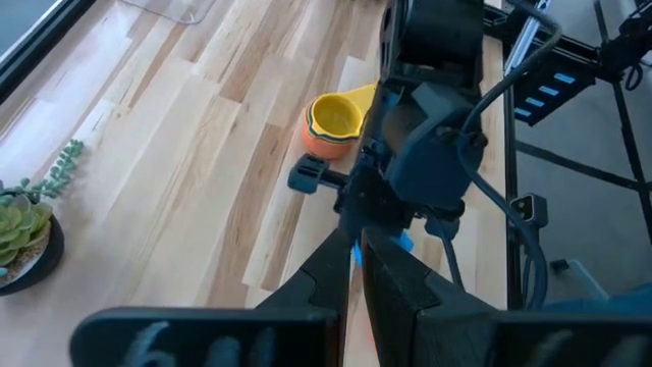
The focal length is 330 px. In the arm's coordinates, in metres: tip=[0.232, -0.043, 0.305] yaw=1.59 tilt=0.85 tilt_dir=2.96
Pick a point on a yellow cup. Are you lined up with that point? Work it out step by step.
Yellow cup: pixel (334, 115)
Going straight down, the gripper lands at: (278, 326)
Offset right in the image: about 0.057 m
Offset up in the image: about 0.277 m
Image right, in the arm's axes = (cos(yaw), sin(yaw)) = (cos(1.59), sin(1.59)) = (-0.019, 1.000)
Image up, in the arm's axes = (-sin(yaw), cos(yaw)) = (-1.000, -0.019)
Move = offset right * image right + offset up * image up = 0.057 * (-0.019, 1.000) + 0.277 * (-1.000, -0.019) = (-0.278, 0.052) m
New position = tip + move = (0.232, -0.043) + (-0.278, 0.052) = (-0.046, 0.009) m
Distance to move = sqrt((-0.278)^2 + 0.052^2) = 0.283 m
Lined up (within 0.02 m)? 0.283 >= 0.02, so no
